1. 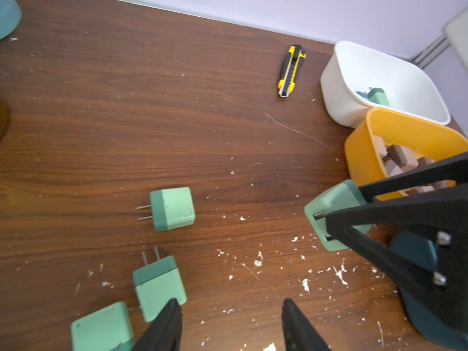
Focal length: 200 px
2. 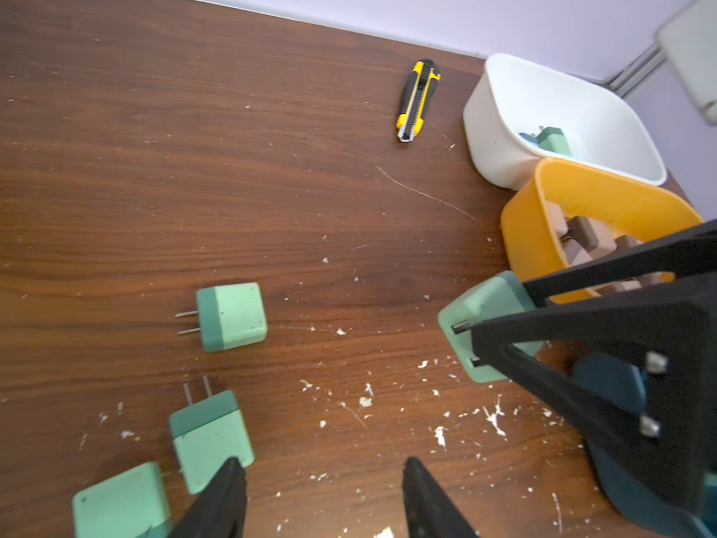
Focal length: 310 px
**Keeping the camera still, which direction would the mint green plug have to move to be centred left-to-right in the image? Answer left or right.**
Right.

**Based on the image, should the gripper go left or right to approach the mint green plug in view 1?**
Left.

